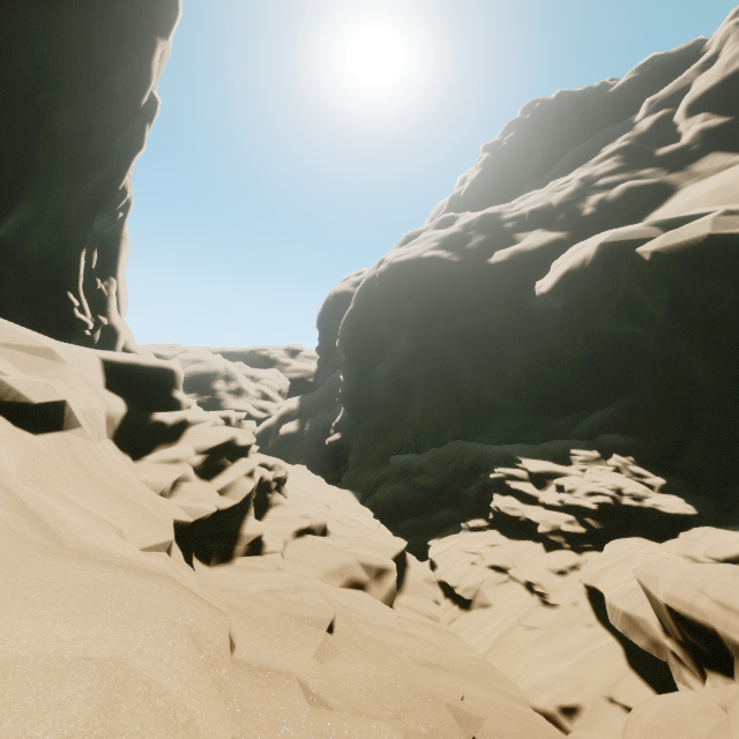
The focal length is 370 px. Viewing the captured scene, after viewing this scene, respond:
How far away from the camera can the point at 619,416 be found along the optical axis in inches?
768

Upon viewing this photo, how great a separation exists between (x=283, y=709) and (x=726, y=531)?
1593 centimetres

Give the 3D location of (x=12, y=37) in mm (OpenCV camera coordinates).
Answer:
(-10155, -9434, 10500)

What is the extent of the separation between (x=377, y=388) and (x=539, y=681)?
38.2 m

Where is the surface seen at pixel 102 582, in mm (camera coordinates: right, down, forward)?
(-1527, 1217, 2111)

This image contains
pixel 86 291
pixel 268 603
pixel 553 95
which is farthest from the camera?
pixel 553 95

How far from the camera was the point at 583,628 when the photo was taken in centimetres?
1059

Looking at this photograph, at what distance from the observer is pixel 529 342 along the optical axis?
26.2 m

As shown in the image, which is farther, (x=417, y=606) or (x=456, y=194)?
(x=456, y=194)

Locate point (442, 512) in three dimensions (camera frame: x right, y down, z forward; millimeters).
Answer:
(4183, 8135, 21078)

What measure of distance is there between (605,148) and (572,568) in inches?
1744

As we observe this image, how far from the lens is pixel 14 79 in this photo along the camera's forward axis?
10.9 metres

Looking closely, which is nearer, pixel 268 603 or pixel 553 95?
pixel 268 603

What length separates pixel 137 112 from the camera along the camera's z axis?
1458 cm

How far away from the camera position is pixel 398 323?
43719 millimetres

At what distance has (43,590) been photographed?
182 centimetres

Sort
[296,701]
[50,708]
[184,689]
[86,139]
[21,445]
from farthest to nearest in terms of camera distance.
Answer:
[86,139] > [21,445] > [296,701] > [184,689] > [50,708]

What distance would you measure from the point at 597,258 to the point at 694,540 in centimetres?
1501

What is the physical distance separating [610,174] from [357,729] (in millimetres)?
45534

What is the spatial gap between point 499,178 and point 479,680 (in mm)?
66113

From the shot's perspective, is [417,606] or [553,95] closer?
[417,606]

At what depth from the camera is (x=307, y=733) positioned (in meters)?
2.05

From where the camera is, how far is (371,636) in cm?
574
